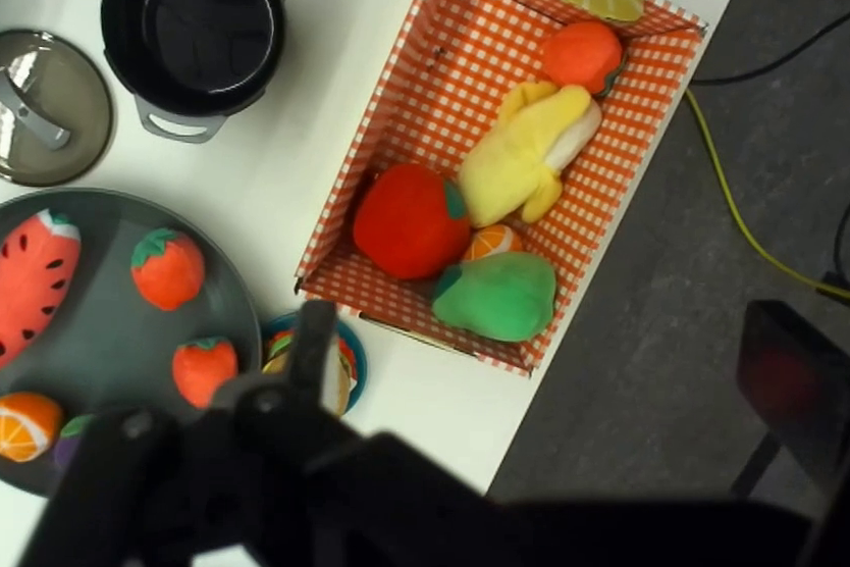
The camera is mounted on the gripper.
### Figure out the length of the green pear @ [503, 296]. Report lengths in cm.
Approximately 8.2 centimeters.

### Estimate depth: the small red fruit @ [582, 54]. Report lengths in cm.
The depth is 51.5 centimeters.

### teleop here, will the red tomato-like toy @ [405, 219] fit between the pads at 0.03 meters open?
no

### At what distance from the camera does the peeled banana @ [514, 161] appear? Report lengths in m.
The camera is 0.522 meters from the peeled banana @ [514, 161].

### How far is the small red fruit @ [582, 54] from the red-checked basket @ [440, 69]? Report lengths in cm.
They're about 10.4 centimeters apart.

